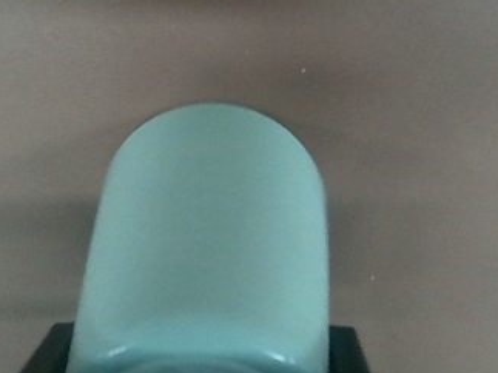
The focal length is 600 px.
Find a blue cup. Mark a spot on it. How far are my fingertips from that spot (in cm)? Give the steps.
Where the fingertips would meet: pixel (208, 355), depth ≈ 16.4 cm
Blue cup: pixel (201, 352), depth ≈ 11.7 cm
Forward = object depth − fingertip depth = 11.7 − 16.4 = -4.7 cm
Right of the fingertips ≈ 0.2 cm
Down from the fingertips ≈ -1.8 cm
Total distance = √(forward² + right² + down²) = √((-4.7)² + 0.2² + (-1.8)²) = 5.0 cm
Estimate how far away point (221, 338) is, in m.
0.118
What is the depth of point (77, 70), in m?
0.173
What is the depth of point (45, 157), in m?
0.185
